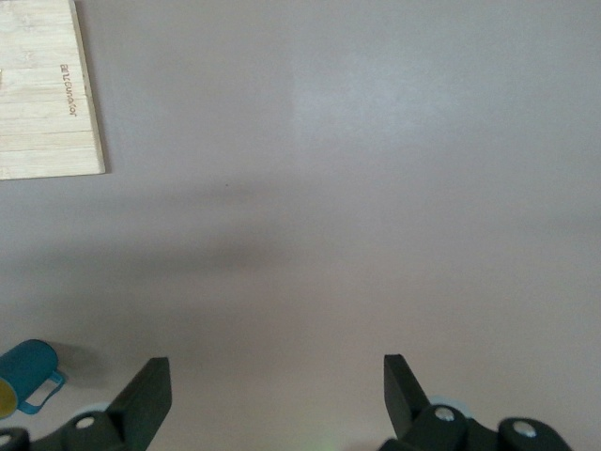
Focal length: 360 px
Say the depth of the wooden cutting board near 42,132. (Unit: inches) About 21.1 in.
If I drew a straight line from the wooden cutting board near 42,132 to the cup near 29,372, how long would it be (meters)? About 0.374 m.
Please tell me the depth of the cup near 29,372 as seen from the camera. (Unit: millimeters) About 567 mm.
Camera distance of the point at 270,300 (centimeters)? About 60.9 cm.
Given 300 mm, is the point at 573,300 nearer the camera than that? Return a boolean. False
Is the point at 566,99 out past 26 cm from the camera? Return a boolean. True
